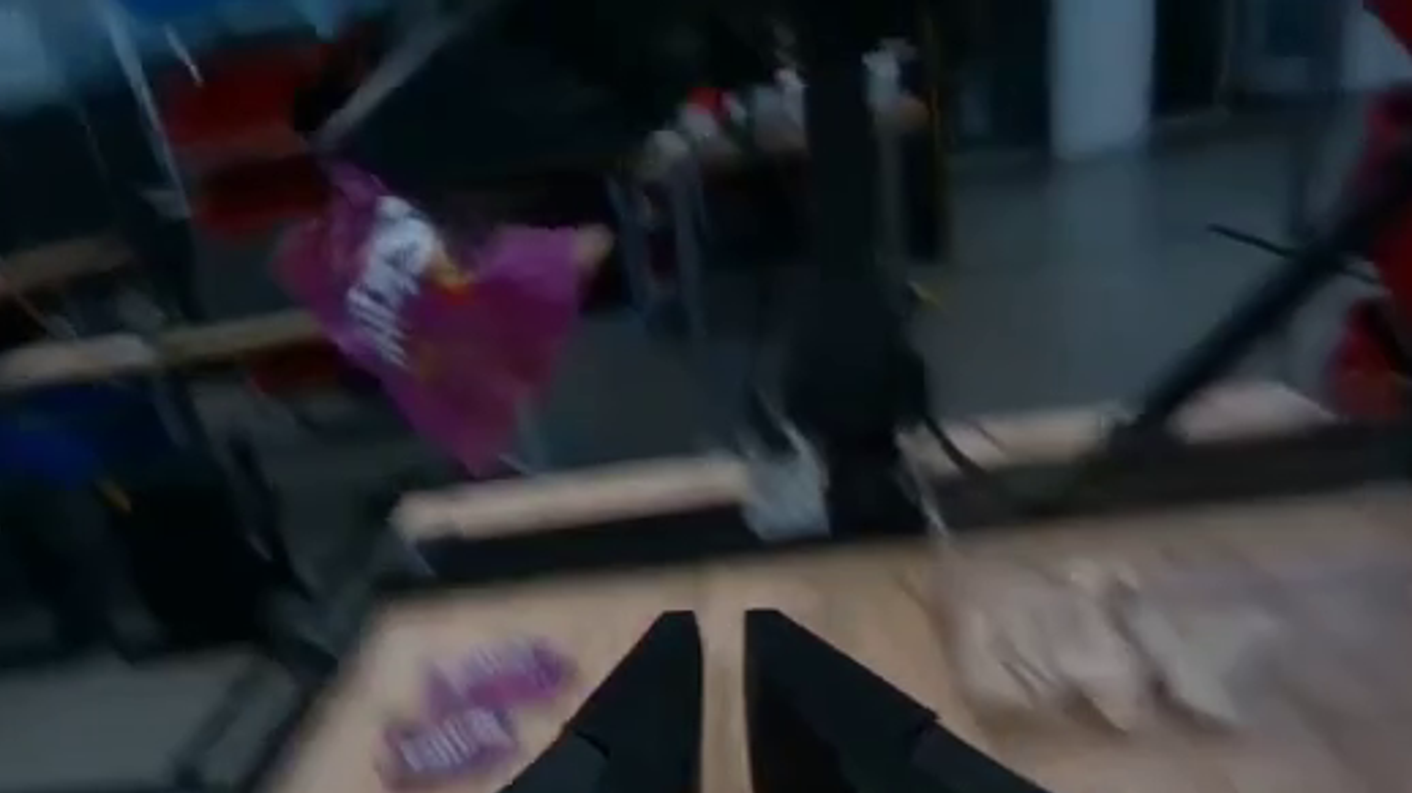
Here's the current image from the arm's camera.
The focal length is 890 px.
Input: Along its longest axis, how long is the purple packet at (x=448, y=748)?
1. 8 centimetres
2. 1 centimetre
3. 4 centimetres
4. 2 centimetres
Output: 1
